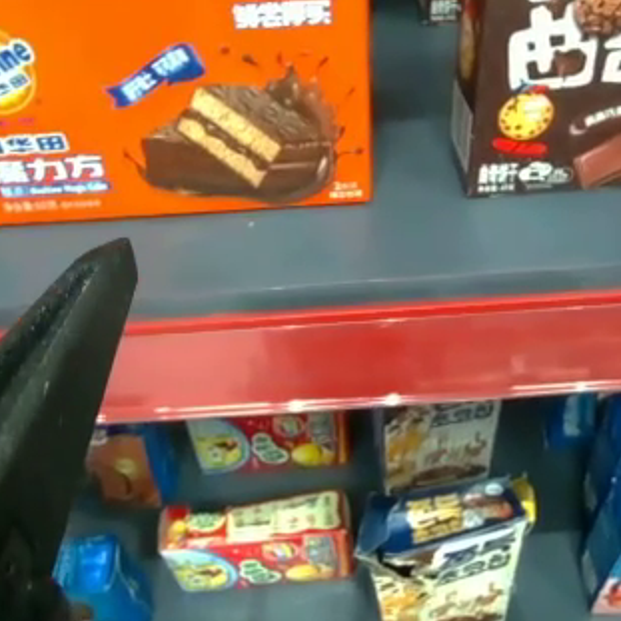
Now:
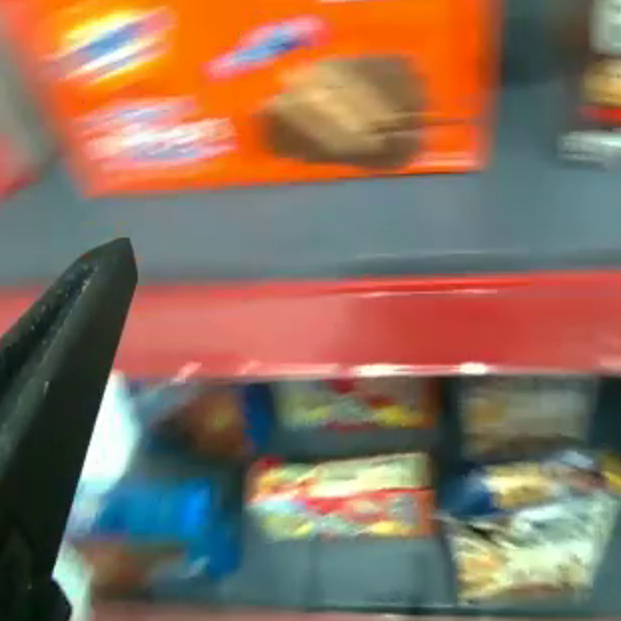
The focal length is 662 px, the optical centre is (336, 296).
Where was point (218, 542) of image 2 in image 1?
[124, 601]
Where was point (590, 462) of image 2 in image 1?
[501, 489]
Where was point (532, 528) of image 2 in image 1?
[450, 561]
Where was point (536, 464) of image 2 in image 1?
[452, 494]
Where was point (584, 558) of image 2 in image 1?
[503, 588]
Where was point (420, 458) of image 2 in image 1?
[334, 497]
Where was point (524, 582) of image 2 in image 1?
[445, 617]
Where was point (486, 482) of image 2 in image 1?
[404, 516]
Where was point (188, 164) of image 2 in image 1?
[80, 195]
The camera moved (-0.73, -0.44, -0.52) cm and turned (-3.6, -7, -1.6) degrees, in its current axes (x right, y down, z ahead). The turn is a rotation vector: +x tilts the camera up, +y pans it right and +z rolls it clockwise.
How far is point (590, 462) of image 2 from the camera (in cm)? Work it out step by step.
Same point in image 1: (501, 489)
Lens distortion: small
Without the rotation = (501, 489) rotated by (3.6, 7, 1.6) degrees = (581, 457)
Parallax in x = 581 - 590 = -9 px, too small to triangulate
Depth by eye: about 45.0 cm
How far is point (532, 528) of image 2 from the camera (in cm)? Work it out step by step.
Same point in image 1: (450, 561)
Lens distortion: small
Without the rotation = (450, 561) rotated by (3.6, 7, 1.6) degrees = (525, 525)
Parallax in x = 525 - 532 = -7 px, too small to triangulate
Depth by eye: about 44.1 cm
